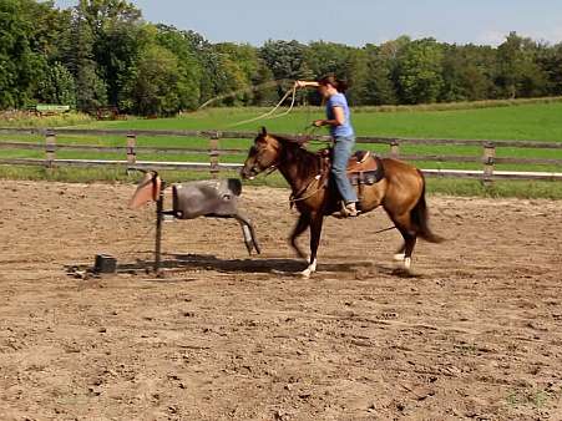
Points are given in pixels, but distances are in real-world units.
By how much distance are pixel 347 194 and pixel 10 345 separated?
4712 mm

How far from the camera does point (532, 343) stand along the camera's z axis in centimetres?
692

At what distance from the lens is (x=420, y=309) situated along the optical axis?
26.9ft

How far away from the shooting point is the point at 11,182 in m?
19.3

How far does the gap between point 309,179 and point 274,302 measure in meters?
2.11

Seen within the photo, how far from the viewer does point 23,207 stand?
15.0 m

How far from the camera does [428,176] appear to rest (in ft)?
67.4

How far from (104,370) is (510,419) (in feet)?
9.37

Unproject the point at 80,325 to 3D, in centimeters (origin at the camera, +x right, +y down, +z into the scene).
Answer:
(-178, 102, 725)

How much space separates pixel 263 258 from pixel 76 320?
410 cm

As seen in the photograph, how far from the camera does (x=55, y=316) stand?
24.9 ft

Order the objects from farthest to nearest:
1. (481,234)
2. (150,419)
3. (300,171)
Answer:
(481,234) → (300,171) → (150,419)

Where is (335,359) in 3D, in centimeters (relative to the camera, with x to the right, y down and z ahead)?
(43, 115, 633)

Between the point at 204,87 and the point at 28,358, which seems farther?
the point at 204,87

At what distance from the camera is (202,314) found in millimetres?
7796

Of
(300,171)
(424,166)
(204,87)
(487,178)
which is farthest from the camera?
(204,87)

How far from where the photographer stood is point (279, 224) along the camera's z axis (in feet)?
46.7

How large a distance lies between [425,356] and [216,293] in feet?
9.96

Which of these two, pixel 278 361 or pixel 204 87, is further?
pixel 204 87

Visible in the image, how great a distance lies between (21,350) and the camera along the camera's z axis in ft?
21.1

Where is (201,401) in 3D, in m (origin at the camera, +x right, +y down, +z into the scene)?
(-0.52, 1.26, 5.38)

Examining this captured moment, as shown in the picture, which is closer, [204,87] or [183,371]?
[183,371]

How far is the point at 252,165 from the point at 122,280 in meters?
2.07
